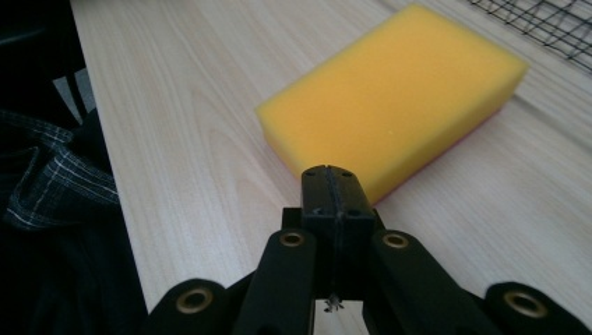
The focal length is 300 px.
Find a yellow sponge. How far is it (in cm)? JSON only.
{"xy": [370, 115], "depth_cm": 13.5}
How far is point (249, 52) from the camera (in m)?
0.220
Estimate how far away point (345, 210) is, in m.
0.074
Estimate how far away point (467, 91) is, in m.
0.131
